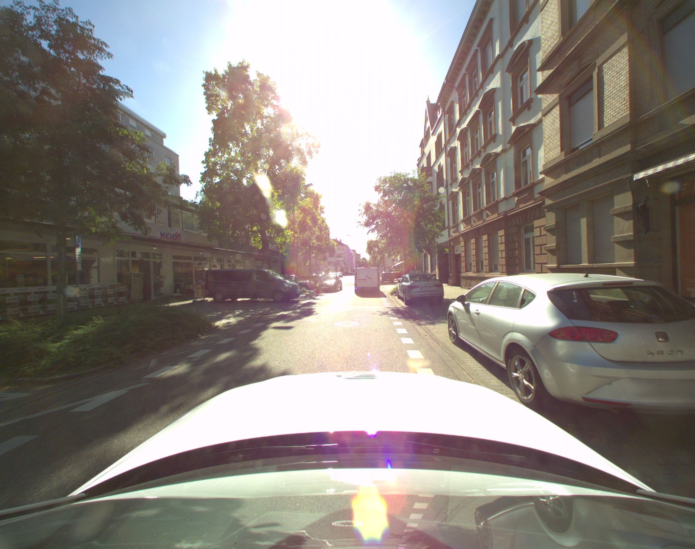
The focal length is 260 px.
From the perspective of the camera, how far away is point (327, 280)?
22618mm

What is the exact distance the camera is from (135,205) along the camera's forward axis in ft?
25.0

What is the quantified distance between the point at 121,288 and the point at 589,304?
18.8 metres

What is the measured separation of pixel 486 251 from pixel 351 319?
11.1 meters

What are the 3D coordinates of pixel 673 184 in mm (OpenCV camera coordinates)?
(8013, -2171, 6493)

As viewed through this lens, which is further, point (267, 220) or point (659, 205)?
point (267, 220)

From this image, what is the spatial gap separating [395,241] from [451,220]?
913 cm

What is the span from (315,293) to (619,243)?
17.2 metres

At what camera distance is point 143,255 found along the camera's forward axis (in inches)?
699

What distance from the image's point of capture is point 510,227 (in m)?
13.1

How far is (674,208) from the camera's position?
6465 millimetres

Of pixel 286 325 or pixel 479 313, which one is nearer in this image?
pixel 479 313

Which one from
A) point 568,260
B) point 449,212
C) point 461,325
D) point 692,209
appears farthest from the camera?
point 449,212

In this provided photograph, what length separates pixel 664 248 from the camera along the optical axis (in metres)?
6.48

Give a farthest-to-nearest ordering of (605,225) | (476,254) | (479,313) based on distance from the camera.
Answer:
(476,254) > (605,225) > (479,313)

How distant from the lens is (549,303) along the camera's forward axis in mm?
2802

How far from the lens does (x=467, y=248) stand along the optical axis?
18.9 m

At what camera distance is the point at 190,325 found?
704 centimetres

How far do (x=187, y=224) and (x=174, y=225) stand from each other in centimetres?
136

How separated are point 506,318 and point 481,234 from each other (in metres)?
14.5

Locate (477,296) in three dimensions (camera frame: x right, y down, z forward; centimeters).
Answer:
(219, 41, 454)

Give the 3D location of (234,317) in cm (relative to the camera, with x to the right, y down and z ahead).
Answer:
(-451, 167, 993)

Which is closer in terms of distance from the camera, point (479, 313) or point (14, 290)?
point (479, 313)
